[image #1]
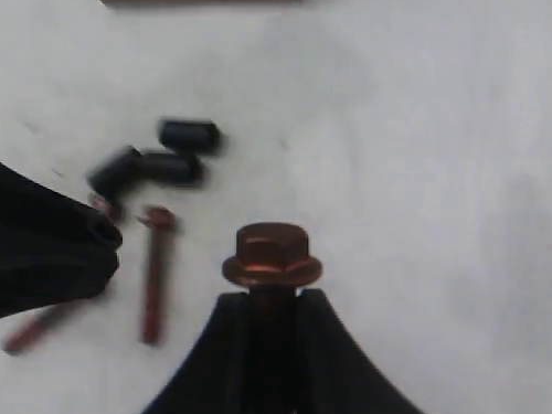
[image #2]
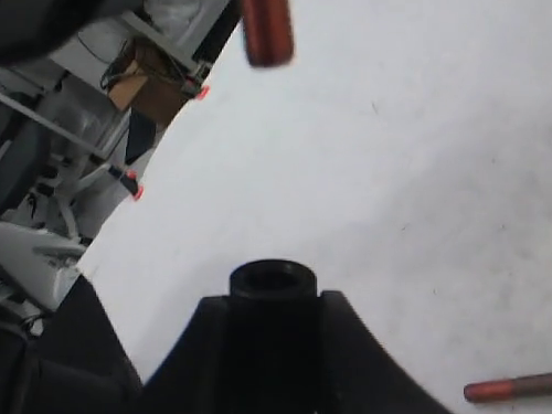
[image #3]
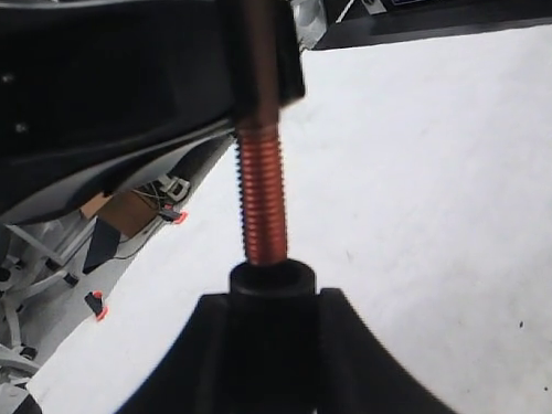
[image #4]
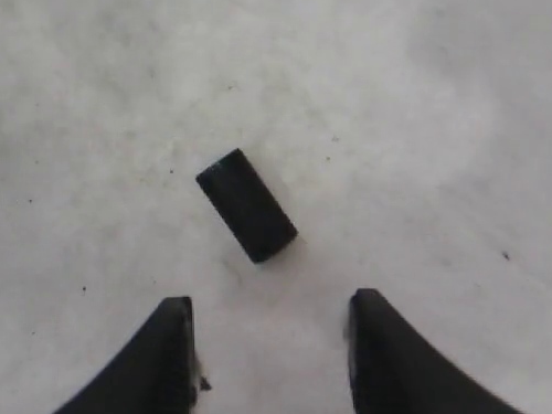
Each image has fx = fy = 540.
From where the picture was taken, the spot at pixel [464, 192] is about 0.190m away.
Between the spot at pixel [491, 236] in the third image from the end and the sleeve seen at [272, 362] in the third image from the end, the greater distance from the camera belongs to the spot at pixel [491, 236] in the third image from the end.
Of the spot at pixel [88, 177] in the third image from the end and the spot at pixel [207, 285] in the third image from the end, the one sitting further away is the spot at pixel [88, 177] in the third image from the end.
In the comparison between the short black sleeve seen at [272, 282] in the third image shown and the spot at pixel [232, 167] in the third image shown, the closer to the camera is the short black sleeve seen at [272, 282] in the third image shown.
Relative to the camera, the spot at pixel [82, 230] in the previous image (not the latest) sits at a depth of 2.610m.
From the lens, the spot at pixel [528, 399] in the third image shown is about 0.320m away.
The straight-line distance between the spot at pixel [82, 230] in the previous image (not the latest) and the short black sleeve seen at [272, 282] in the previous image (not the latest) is 2.670m.
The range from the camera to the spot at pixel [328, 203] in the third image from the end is 0.413m.
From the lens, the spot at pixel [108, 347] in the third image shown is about 0.628m away.
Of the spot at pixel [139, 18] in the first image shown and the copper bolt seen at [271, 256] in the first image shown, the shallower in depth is the copper bolt seen at [271, 256] in the first image shown.
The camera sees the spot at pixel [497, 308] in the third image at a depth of 0.366m.
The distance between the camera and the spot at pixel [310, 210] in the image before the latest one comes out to 0.559m.
